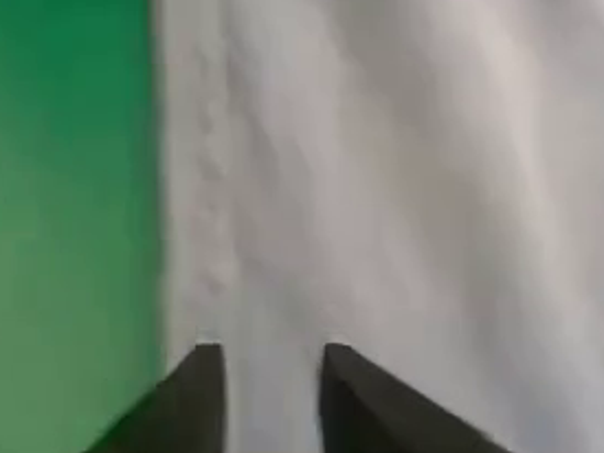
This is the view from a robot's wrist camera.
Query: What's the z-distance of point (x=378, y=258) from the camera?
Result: 0.183 meters
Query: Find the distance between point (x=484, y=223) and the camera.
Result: 0.193 meters
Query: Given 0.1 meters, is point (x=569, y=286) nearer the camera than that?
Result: no
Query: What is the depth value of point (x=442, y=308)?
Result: 0.183 meters
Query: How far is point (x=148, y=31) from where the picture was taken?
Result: 0.194 meters
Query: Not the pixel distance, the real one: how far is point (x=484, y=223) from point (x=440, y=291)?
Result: 0.023 meters
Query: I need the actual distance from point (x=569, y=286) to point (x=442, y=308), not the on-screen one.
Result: 0.034 meters
